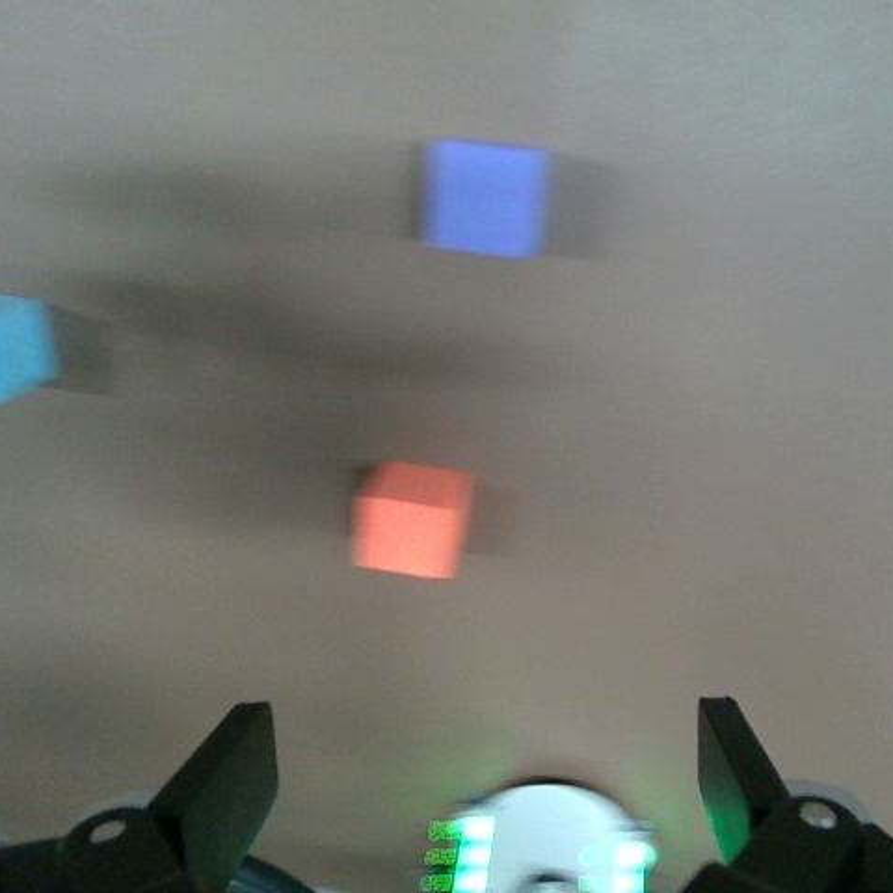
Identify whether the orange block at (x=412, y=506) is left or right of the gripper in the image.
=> left
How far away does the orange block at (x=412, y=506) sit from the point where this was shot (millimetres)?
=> 514 millimeters
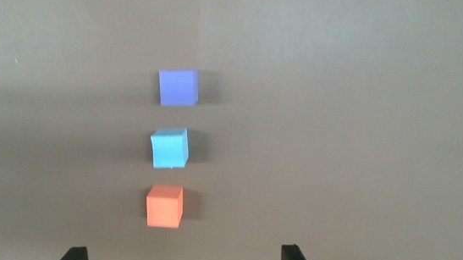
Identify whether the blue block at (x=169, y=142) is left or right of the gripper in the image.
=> left
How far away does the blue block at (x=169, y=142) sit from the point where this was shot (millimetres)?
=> 597 millimeters
